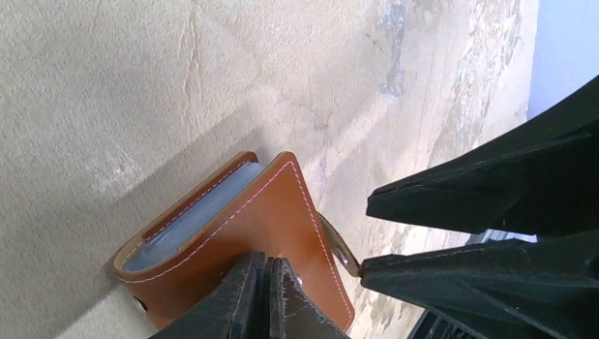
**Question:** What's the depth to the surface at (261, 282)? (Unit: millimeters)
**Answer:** about 122mm

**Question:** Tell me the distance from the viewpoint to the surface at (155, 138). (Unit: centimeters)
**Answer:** about 14.1cm

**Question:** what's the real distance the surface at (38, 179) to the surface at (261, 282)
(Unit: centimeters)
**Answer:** about 7.0cm

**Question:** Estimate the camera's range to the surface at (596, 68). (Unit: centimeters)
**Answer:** about 53.7cm

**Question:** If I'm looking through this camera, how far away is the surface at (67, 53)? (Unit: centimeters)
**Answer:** about 11.5cm

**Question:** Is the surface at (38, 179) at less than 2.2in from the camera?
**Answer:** nope

